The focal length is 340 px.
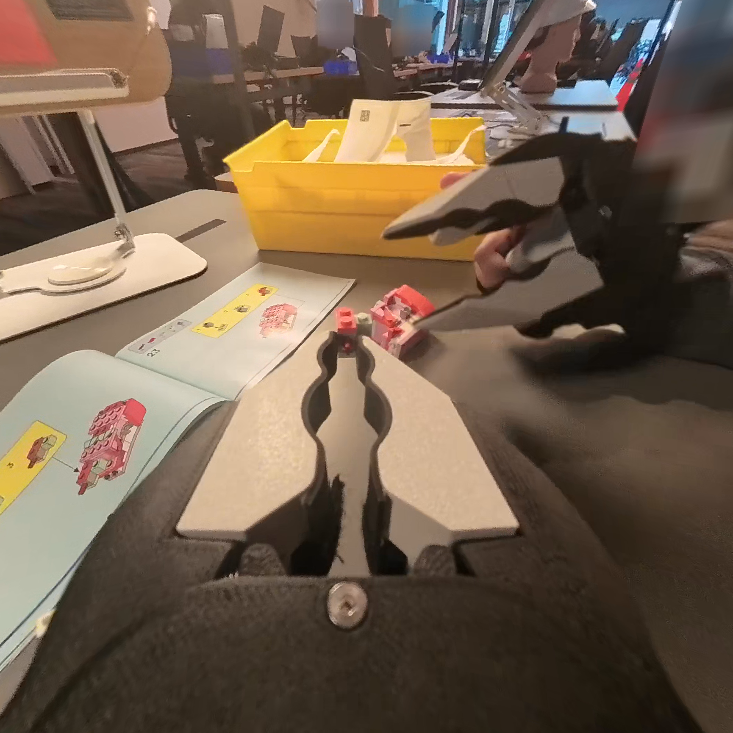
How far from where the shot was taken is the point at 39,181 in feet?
9.911

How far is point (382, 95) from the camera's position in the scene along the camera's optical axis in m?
1.891

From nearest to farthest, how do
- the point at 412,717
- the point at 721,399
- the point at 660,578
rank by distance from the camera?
the point at 412,717 < the point at 660,578 < the point at 721,399

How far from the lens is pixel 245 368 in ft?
0.841

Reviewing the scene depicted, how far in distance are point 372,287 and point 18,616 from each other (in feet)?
1.077

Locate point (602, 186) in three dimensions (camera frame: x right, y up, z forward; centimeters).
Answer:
(12.2, 9.3, 18.5)

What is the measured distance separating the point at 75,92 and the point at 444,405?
413 mm

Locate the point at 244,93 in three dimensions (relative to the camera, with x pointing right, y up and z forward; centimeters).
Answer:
(-25.8, 57.2, 71.5)

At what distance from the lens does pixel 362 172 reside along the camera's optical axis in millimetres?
339

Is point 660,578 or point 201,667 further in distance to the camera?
point 660,578

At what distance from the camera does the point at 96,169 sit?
2.270 m

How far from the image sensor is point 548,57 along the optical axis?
5.168 ft

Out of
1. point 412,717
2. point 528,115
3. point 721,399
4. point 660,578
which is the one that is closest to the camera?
point 412,717

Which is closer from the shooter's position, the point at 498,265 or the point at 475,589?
the point at 475,589

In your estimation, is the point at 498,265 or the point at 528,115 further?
the point at 528,115

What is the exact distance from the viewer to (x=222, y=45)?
170.6 cm

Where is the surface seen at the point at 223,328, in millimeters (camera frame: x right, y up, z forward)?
(-128, 33, 298)

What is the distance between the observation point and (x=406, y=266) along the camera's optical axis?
0.394 m

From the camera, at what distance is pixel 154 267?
0.381 meters

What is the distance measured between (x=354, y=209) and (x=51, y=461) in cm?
33.2

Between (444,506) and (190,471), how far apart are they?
5.5 cm

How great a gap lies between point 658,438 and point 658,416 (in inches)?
0.82

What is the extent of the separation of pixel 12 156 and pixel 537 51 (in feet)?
12.782
